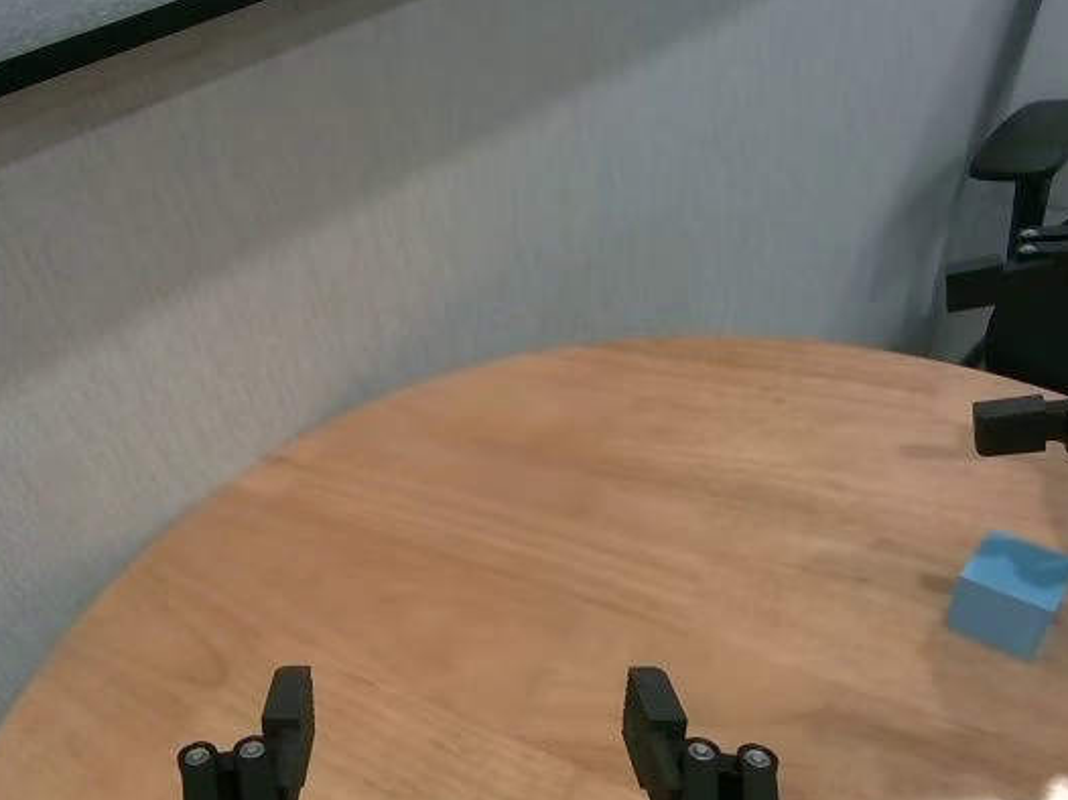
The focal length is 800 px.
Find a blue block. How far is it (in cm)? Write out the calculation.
Pixel: (1012, 585)
Endpoints: (989, 645), (1031, 544)
Size in pixels = sqrt((1031 - 989)^2 + (645 - 544)^2) = 109 px
Real size ≈ 4.1 cm
Distance = focal length * real size / size in pixels = 800 * 4.1 / 109 = 30.1 cm
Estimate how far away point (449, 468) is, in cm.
45.5
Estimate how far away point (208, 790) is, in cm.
13.8
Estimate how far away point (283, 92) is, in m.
0.42
